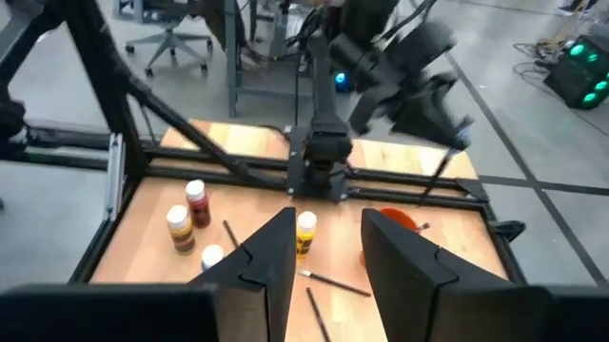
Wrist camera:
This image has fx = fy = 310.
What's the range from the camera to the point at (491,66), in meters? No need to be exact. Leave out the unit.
3.2

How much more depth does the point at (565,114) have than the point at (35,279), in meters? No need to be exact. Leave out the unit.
1.5

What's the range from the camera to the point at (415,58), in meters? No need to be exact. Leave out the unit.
0.3

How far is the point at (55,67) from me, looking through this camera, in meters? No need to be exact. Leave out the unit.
2.2

